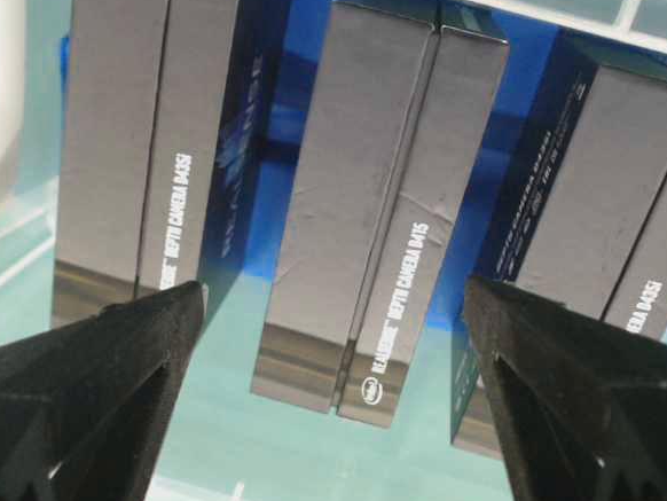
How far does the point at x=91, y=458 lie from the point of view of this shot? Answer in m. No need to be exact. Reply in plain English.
Depth: 0.12 m.

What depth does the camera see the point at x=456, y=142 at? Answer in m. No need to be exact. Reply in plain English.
0.23 m.

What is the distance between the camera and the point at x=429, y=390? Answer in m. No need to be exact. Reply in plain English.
I'd say 0.40 m.

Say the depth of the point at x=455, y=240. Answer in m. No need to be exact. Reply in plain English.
It's about 0.33 m away.

